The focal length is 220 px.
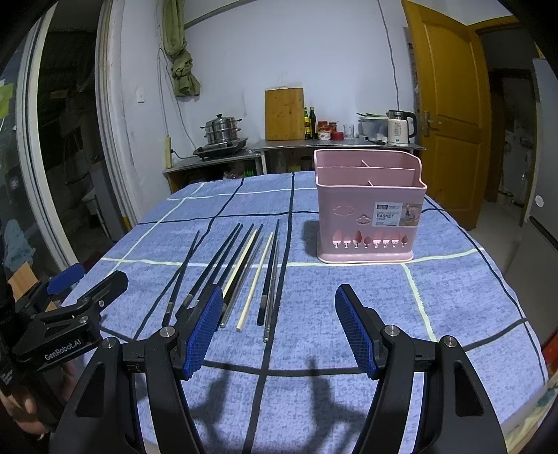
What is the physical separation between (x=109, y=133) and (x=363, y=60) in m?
1.932

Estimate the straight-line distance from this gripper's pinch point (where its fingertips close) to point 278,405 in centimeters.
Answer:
10.1

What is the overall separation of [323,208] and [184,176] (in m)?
1.557

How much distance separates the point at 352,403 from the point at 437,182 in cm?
173.1

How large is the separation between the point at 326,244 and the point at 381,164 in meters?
0.155

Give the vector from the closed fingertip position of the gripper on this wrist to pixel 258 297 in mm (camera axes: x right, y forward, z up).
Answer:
(-23, 121, -38)

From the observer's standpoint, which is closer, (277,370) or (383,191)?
(277,370)

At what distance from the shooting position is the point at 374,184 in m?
0.268

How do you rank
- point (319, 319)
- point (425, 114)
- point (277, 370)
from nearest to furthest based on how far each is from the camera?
1. point (277, 370)
2. point (319, 319)
3. point (425, 114)

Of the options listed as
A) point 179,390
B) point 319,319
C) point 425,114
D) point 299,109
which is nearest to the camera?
point 179,390

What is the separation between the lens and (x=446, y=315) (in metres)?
0.174

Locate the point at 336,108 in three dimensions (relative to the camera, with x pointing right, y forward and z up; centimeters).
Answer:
(47.3, 145.3, 100.6)

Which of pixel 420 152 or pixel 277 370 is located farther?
pixel 420 152

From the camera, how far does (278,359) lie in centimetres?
17.5

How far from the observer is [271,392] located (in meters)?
0.145

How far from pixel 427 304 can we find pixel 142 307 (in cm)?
36.4

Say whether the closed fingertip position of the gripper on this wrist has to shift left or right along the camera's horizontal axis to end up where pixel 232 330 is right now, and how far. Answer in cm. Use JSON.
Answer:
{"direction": "left", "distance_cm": 4.8}

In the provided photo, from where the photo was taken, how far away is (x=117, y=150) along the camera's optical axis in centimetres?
99.0

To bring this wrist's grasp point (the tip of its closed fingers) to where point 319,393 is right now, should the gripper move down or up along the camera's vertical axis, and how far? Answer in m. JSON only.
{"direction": "down", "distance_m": 0.093}

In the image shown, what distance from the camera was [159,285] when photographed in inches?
11.00

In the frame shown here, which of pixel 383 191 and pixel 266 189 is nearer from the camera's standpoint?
pixel 383 191

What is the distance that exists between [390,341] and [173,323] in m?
0.234

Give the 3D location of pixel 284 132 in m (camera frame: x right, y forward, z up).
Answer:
(0.056, 1.549, 0.806)

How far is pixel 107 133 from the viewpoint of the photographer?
36.58 inches

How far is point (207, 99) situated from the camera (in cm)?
150.9

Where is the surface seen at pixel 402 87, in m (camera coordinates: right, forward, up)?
(1.050, 1.246, 1.231)

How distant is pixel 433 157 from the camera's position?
1189 millimetres
